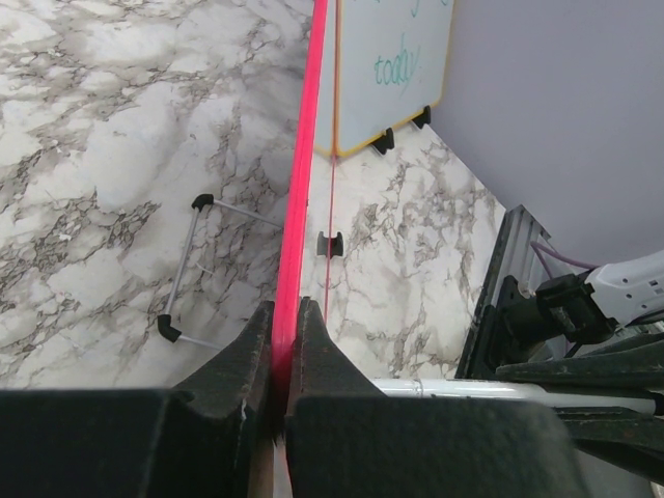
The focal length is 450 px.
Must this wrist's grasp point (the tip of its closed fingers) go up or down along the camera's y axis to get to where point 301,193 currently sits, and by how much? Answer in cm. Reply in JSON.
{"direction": "up", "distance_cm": 3.7}

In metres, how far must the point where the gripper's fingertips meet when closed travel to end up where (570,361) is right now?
0.104

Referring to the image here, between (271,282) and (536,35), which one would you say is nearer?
(271,282)

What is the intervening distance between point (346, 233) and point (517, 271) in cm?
37.0

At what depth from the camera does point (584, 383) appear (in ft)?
0.529

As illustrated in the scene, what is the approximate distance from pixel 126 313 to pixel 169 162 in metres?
0.169

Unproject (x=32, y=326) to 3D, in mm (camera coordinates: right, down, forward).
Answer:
(-214, 55, 307)

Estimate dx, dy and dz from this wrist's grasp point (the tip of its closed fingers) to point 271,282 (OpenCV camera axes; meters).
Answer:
(-0.047, 0.014, 0.307)

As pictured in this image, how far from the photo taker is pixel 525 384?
0.171 m

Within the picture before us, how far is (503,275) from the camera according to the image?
0.742 metres

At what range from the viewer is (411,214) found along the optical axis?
2.190 ft

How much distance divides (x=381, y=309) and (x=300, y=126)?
0.404 metres

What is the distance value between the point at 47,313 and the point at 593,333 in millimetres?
590

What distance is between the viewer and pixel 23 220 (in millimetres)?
336

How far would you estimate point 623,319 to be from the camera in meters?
0.534

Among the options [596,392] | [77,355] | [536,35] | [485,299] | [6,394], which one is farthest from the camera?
[536,35]

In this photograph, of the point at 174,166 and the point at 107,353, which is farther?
the point at 174,166

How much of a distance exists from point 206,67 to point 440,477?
0.591 meters

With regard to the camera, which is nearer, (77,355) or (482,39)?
(77,355)

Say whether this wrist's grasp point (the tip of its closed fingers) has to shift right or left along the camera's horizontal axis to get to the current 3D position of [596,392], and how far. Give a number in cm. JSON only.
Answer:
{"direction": "right", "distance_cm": 10.8}

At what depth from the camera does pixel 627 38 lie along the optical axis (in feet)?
2.242

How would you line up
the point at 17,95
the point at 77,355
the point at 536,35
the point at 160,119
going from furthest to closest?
the point at 536,35
the point at 160,119
the point at 17,95
the point at 77,355

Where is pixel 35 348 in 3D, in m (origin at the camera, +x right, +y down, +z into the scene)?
(-0.208, 0.070, 0.302)

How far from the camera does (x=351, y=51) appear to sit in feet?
1.768

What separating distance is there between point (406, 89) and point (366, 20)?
0.559 feet

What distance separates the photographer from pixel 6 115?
0.366 metres

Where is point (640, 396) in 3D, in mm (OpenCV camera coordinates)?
(104, 50, 154)
